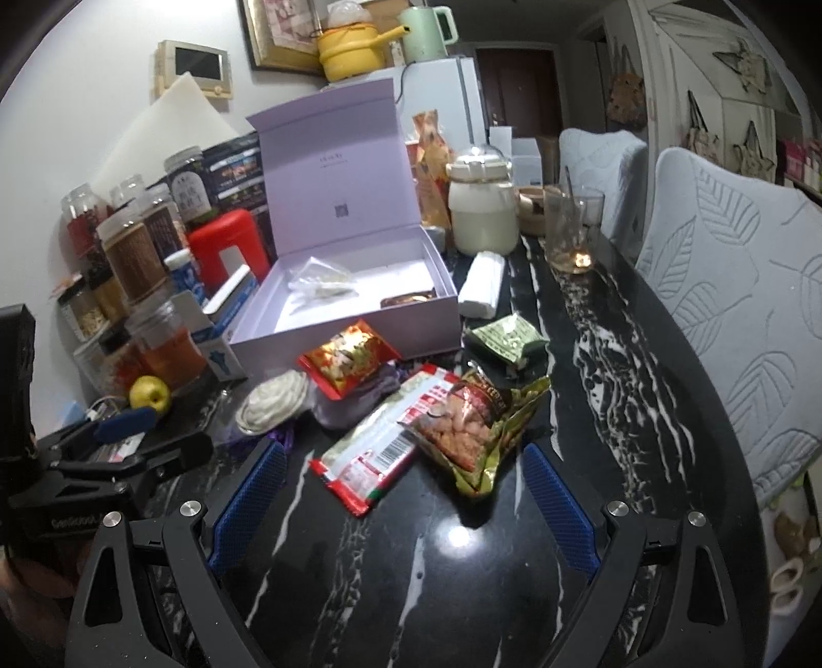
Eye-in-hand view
### Tell me if the red snack packet at x=358, y=351 would slide into a 2cm opening without touching the sides. Answer yes or no.
no

### What's the z-distance of the white jar from the camera in cm? Tell me briefly.
Its depth is about 36.8cm.

### How far apart are the green packet at x=509, y=337 and the nut packet at x=489, y=418 in real space, point to point in cm? Tell me briefly.
That's roughly 11.0cm.

